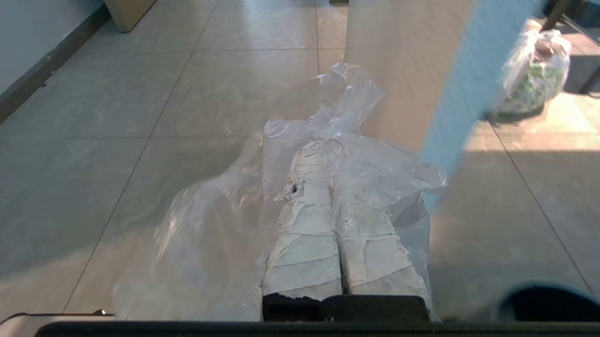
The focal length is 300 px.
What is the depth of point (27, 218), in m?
0.855
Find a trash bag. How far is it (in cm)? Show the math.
Position in the image: (536, 67)
Edge pixels: (523, 112), (547, 31)
Span in the image = √((547 - 523)² + (112 - 31)²) = 84 px
Physical span ≈ 26.6 cm
Depth = focal length × physical span / span in the image = 300 × 26.6 / 84 = 95.0 cm
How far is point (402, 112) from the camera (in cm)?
31.3
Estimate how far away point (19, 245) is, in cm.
80.2
